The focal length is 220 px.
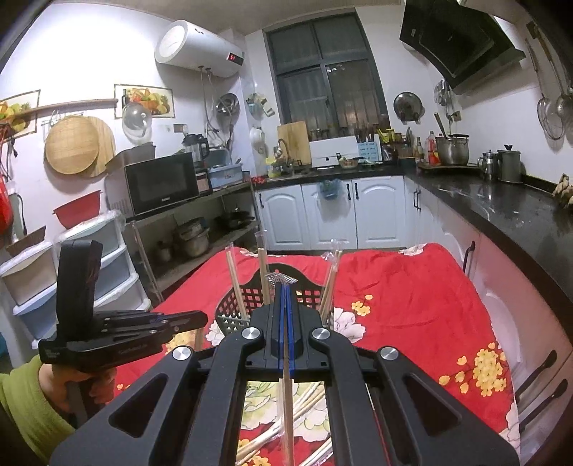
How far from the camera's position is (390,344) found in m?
0.30

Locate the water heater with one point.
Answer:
(199,48)

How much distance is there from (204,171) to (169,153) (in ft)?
1.41

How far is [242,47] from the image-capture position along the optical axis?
1.84 metres

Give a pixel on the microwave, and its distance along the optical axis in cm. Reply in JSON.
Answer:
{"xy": [158, 183], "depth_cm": 97.0}

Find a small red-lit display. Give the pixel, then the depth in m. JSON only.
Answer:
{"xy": [236, 57], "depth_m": 1.569}

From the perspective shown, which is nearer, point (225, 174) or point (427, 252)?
point (427, 252)

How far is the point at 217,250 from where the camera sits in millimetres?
1416

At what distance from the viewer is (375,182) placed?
1.53m

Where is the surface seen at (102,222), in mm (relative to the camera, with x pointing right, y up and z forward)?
(-793, 57, 715)

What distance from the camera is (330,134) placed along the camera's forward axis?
82.05 inches

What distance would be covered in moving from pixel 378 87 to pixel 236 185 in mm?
1714

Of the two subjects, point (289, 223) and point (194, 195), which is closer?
point (194, 195)

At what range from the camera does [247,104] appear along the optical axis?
195.9 centimetres

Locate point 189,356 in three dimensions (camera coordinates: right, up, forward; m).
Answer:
(-0.033, -0.042, 0.062)

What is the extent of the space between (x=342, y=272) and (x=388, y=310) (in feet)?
0.63

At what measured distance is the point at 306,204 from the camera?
1.79m

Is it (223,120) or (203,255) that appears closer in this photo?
(203,255)

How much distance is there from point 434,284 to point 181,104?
2.07 meters

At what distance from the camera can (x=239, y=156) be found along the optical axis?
83.55 inches
